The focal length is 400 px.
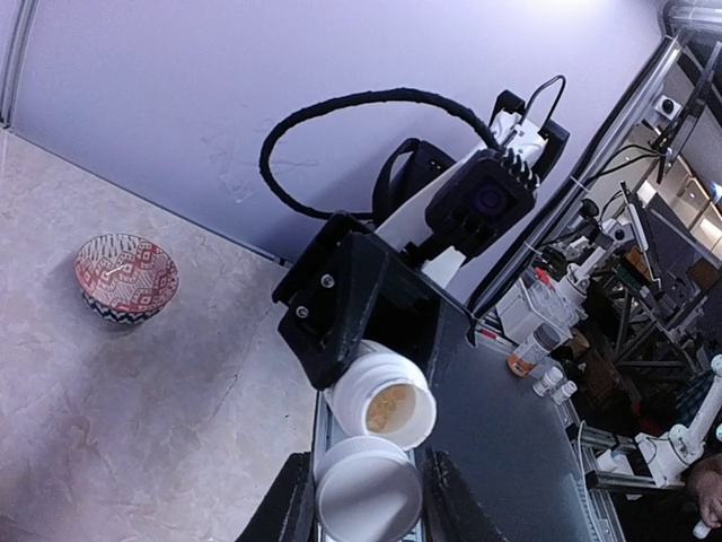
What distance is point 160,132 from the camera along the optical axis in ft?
1.907

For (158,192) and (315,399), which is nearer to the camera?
(315,399)

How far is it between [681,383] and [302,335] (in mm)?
3493

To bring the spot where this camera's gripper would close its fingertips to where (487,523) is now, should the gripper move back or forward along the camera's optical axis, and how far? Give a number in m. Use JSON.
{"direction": "back", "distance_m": 0.033}

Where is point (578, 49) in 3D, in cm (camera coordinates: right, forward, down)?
(34.8, 50.8, -35.8)

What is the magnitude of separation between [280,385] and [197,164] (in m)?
0.401

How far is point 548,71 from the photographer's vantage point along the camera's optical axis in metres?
0.532

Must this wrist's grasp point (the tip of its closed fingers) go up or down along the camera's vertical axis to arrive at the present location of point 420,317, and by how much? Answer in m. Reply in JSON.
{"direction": "up", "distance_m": 0.027}

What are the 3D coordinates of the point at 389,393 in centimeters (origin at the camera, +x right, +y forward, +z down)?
(0.9, 12.0, 3.8)

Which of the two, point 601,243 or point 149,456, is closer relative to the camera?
point 149,456

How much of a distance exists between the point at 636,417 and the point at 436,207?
9.203 feet

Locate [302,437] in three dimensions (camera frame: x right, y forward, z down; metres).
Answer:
(-0.063, 0.396, 0.176)

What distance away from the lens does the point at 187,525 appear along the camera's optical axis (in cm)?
26.0

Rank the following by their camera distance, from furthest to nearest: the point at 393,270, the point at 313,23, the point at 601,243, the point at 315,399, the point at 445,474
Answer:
the point at 601,243, the point at 313,23, the point at 315,399, the point at 393,270, the point at 445,474

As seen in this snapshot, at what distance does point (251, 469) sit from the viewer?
0.336 m

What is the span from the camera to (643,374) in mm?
2839

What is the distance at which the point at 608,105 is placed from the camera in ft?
1.824

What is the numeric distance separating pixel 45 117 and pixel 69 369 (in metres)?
0.550

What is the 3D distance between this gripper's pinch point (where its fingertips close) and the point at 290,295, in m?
0.129

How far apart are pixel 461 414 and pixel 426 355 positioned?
0.445 meters

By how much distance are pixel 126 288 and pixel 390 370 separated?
0.392 metres

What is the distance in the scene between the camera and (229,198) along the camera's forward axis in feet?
2.129

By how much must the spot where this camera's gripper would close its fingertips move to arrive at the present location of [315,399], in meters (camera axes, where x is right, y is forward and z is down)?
(-0.056, 0.355, 0.098)

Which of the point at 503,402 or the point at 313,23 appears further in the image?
the point at 503,402

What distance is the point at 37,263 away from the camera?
35.7cm

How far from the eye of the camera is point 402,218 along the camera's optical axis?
213mm

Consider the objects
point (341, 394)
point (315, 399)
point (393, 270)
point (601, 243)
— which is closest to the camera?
point (341, 394)
